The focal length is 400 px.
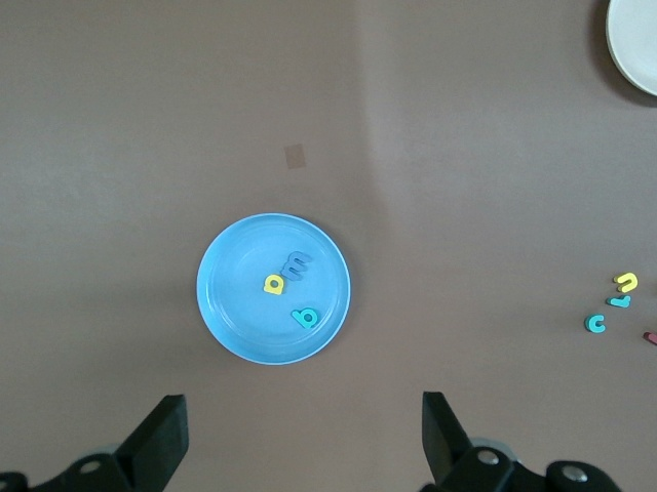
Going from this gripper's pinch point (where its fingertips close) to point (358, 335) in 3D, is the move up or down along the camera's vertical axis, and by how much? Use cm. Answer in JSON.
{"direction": "down", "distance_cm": 5.4}

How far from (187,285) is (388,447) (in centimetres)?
35.9

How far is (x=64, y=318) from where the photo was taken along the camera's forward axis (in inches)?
21.28

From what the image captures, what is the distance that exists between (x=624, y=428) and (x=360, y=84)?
23.52 inches

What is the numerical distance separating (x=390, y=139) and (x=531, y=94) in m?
0.19

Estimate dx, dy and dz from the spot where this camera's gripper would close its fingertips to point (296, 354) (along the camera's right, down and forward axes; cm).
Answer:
(-3.7, 7.5, 36.3)

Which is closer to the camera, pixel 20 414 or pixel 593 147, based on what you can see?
pixel 593 147

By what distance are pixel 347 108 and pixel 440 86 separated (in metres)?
0.12

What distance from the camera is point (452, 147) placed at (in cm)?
51.7

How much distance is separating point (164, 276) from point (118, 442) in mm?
250

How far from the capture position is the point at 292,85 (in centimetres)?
51.0

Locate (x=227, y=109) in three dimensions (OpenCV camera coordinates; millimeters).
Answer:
(-135, -183, 513)

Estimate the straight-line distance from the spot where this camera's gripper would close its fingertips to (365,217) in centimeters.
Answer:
38.1

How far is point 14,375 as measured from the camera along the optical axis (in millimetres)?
548

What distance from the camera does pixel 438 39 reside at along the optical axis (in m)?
0.50

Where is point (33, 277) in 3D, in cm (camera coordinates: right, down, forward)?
(-40.5, 3.6, 53.5)

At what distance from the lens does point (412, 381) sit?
0.55m

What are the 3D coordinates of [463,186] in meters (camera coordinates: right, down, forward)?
(0.173, -0.085, 0.522)

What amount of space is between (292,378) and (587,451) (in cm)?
43.0

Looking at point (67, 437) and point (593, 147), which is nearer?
point (593, 147)

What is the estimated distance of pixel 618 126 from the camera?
514 mm

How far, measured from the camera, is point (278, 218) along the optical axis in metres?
0.51

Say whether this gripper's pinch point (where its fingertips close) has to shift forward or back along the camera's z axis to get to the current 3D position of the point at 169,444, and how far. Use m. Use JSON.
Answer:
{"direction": "back", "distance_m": 0.030}

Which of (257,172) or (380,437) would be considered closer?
(257,172)

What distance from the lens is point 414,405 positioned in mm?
551
